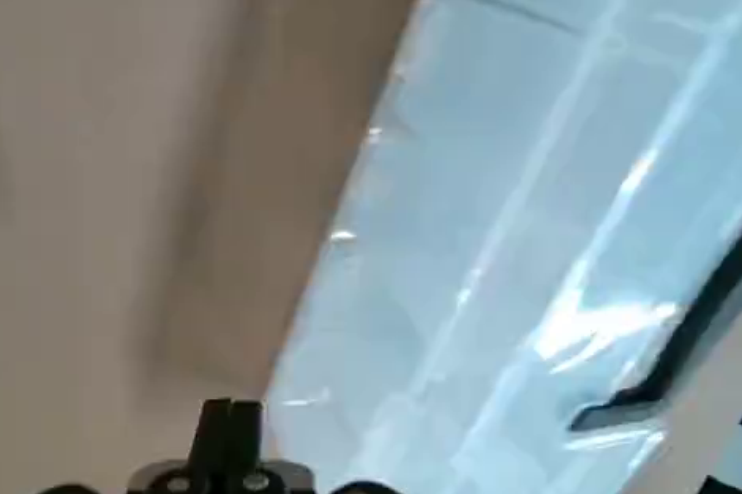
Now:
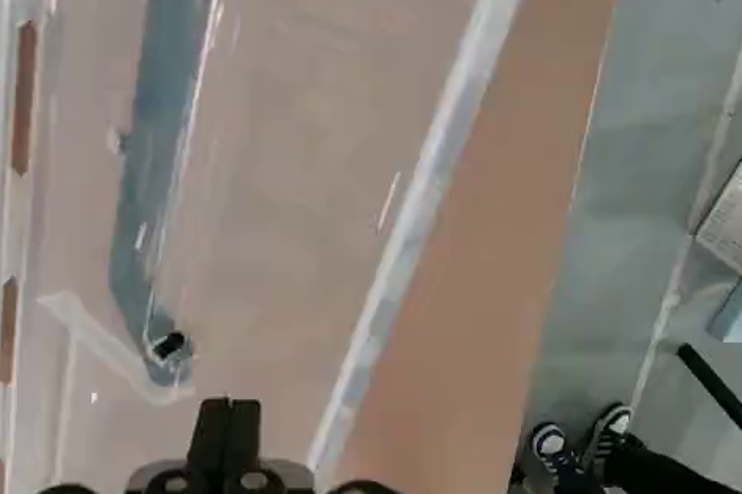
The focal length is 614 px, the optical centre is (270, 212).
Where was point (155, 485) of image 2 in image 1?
on the gripper
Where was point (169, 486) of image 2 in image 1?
on the gripper
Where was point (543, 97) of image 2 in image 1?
out of view
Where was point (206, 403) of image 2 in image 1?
on the gripper
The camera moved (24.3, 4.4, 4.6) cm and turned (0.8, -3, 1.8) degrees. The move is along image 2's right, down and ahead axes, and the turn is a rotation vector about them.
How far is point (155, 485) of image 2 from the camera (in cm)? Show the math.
In image 1: it moves with the camera, so can't triangulate
Estimated depth ≈ 10.7 cm
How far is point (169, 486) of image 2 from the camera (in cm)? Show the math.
In image 1: it moves with the camera, so can't triangulate
Estimated depth ≈ 10.7 cm
